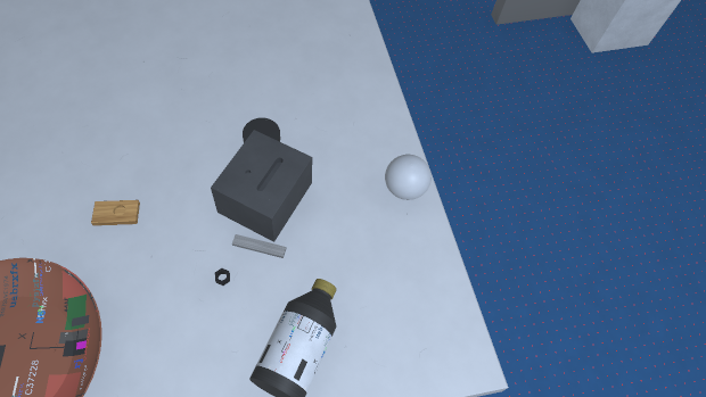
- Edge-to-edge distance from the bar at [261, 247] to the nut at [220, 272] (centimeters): 4
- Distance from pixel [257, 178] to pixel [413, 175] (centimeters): 22
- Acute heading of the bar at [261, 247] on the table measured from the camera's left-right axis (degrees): 13
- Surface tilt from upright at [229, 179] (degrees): 90
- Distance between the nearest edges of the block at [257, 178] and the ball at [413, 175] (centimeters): 11
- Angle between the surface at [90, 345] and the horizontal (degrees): 32
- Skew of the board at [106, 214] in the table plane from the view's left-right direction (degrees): 5
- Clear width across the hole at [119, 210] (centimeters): 2
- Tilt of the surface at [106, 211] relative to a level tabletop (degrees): 0
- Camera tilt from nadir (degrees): 29
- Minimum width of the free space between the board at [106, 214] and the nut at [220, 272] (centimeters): 14
